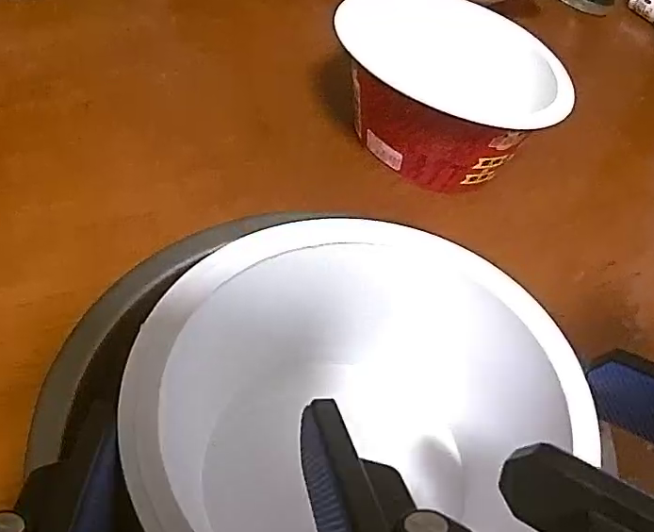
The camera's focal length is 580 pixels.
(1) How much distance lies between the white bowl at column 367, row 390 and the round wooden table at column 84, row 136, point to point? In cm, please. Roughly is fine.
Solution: Roughly 17 cm.
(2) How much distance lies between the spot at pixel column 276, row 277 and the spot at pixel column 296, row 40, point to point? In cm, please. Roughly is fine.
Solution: Roughly 22 cm.
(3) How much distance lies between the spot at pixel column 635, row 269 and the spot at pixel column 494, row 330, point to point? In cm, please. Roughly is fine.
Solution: Roughly 15 cm.
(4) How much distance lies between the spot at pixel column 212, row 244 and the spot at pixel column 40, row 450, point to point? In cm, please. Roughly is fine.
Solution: Roughly 7 cm.
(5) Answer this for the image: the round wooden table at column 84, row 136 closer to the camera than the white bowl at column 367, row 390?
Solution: No.
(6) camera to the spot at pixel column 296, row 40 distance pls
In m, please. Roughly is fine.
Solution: Roughly 0.31 m.
